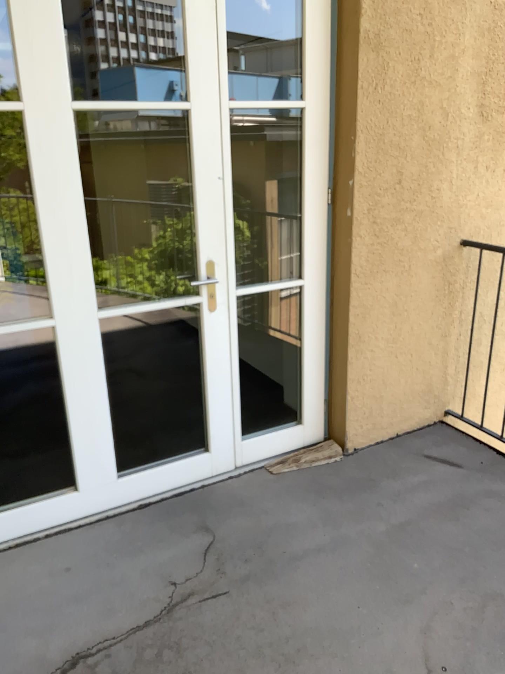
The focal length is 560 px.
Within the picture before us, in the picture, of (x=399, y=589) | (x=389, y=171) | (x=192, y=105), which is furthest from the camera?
(x=389, y=171)

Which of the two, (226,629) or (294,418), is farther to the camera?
(294,418)

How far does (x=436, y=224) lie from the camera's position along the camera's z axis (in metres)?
2.81

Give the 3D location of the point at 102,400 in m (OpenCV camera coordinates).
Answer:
(-0.63, 0.30, 2.38)

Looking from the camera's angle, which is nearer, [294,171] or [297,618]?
[297,618]

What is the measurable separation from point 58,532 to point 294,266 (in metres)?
1.61

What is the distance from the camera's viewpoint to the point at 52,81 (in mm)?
1966

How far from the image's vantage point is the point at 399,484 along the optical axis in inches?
104

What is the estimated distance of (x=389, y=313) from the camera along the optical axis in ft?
9.27

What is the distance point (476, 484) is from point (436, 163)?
1.52 meters

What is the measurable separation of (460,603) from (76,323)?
1.74 m

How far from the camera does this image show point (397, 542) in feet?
7.41

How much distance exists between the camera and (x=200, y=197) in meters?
2.36

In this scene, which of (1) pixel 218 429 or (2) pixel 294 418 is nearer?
(1) pixel 218 429

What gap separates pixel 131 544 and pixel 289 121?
192 centimetres

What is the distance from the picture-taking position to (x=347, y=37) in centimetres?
234

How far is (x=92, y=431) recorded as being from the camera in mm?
2395

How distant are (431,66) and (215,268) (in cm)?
133

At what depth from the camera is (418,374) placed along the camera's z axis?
306cm

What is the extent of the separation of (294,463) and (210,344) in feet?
2.61

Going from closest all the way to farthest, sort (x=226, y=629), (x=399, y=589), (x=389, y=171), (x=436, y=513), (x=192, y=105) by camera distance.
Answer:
(x=226, y=629) < (x=399, y=589) < (x=192, y=105) < (x=436, y=513) < (x=389, y=171)

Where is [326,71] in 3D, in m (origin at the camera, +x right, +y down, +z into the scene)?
(0.32, -1.10, 2.39)

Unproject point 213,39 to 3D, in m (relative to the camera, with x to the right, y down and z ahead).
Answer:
(-0.15, -1.13, 2.20)
